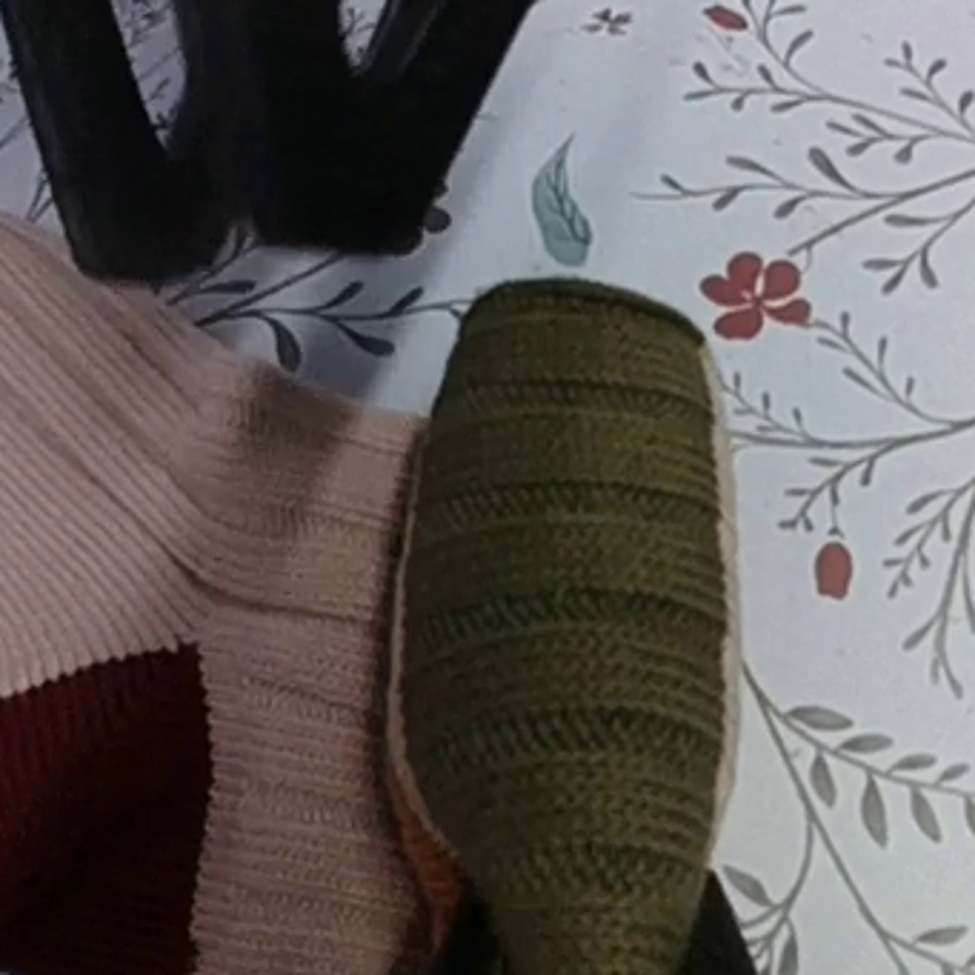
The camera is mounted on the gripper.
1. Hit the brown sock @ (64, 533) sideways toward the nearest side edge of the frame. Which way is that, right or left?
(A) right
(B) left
B
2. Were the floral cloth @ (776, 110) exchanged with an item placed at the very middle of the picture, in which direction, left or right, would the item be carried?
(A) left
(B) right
B
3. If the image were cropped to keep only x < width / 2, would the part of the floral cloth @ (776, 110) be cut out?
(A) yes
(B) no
A
